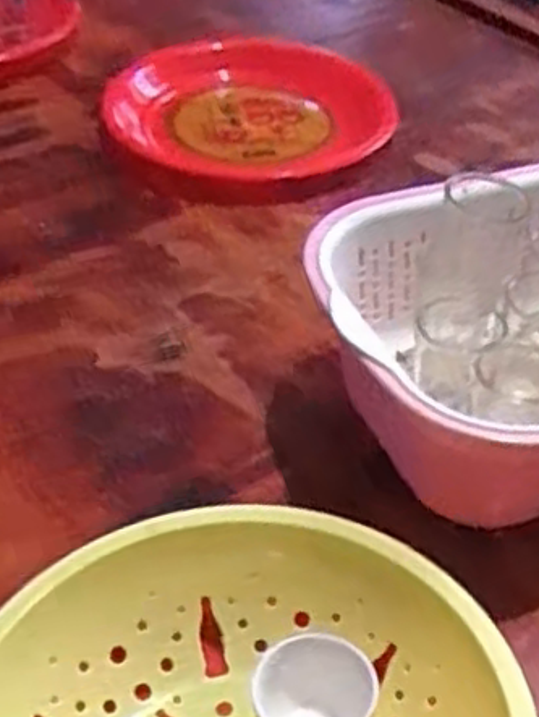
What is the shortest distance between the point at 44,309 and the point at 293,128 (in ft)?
1.093

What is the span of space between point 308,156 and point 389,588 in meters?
0.513

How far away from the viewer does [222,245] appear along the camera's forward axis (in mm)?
822

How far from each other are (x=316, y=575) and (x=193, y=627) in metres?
0.070

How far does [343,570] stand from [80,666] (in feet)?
0.456

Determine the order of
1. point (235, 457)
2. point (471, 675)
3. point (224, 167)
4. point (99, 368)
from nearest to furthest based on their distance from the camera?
point (471, 675) → point (235, 457) → point (99, 368) → point (224, 167)

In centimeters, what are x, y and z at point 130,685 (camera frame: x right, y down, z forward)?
(-7.0, 16.6, 50.0)

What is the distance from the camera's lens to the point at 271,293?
0.766 m

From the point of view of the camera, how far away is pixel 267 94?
102.4cm

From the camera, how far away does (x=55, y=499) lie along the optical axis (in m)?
0.611

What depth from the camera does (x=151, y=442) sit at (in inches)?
25.48

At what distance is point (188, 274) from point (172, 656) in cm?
36.2

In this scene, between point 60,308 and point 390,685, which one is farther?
point 60,308

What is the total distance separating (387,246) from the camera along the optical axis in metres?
0.663

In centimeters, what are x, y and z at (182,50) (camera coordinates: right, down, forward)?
(-8.5, -30.5, 104.4)

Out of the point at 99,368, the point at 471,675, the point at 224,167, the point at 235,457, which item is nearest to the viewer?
the point at 471,675

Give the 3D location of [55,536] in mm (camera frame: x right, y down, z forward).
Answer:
(-124, 105, 591)

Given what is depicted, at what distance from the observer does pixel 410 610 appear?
48.6 cm

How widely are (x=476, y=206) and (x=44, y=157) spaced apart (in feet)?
1.394

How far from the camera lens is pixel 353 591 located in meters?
0.506

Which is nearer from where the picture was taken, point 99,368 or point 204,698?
point 204,698

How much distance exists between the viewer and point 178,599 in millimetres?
516
